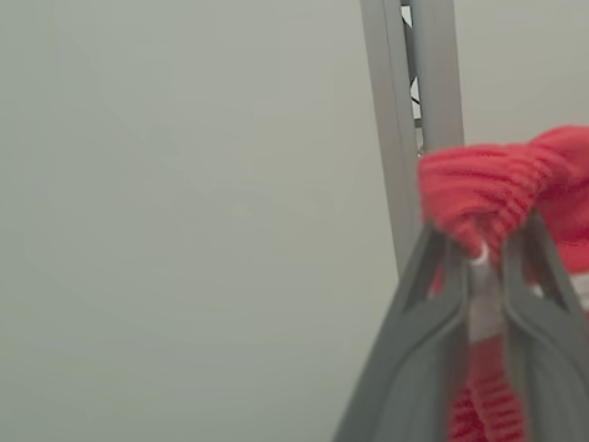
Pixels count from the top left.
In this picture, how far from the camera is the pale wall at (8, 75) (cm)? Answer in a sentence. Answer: The z-distance from the camera to the pale wall at (8, 75) is 49.8 centimeters.
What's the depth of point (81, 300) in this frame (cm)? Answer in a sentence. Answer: Relative to the camera, point (81, 300) sits at a depth of 55.4 centimeters.
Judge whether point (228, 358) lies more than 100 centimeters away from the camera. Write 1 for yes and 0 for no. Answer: 0
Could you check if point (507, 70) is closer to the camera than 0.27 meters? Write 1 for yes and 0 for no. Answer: 0
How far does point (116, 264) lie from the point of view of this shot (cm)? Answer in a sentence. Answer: The z-distance from the camera to point (116, 264) is 54.6 centimeters.
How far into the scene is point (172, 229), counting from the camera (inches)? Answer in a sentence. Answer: Point (172, 229) is at a depth of 21.2 inches.
